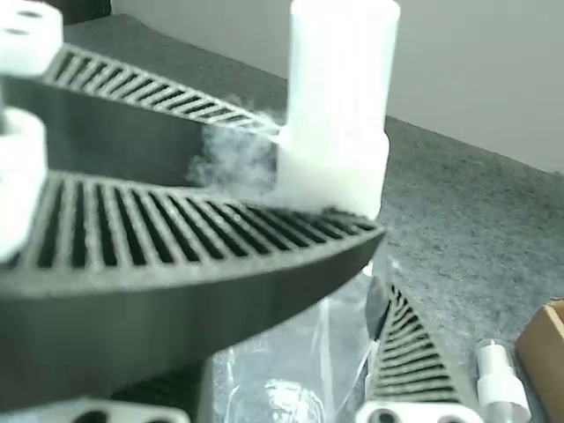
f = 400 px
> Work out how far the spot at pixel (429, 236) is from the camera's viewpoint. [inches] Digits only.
12.6
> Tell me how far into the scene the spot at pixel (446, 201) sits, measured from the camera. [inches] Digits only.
14.2
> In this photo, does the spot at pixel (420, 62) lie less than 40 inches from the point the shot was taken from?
Yes
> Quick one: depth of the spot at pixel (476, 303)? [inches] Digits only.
10.7
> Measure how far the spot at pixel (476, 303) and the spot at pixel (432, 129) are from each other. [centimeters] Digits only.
26.1
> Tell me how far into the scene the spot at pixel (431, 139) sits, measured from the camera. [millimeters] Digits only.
447
